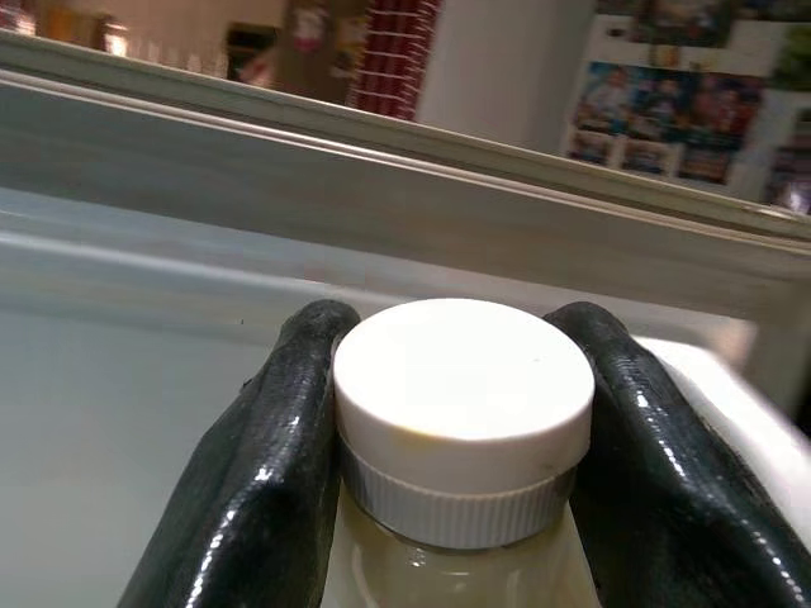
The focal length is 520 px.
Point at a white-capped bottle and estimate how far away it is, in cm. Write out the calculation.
Pixel: (463, 395)
Edges: (342, 453), (583, 453)
Apparent size = 583 - 342 = 241 px
Physical size ≈ 3.1 cm
Distance from the camera = focal length · physical size / apparent size = 520 · 3.1 / 241 = 6.7 cm
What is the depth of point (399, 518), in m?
0.065
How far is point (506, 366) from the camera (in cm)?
7.1
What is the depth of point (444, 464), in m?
0.060
